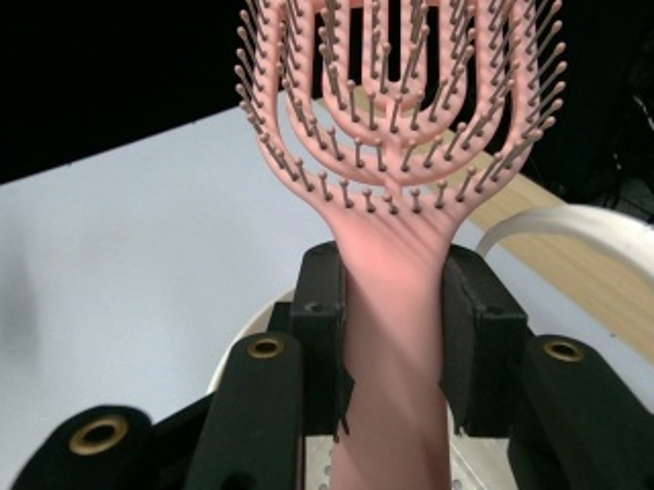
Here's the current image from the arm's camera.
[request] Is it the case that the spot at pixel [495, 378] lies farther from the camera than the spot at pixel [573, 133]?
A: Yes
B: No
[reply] B: No
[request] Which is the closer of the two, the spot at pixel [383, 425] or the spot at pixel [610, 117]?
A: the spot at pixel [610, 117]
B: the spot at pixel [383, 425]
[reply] B: the spot at pixel [383, 425]
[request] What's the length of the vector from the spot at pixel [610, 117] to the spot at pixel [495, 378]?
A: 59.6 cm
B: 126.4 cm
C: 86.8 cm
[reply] B: 126.4 cm
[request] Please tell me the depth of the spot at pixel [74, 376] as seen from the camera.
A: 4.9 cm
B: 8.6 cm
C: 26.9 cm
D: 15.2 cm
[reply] C: 26.9 cm
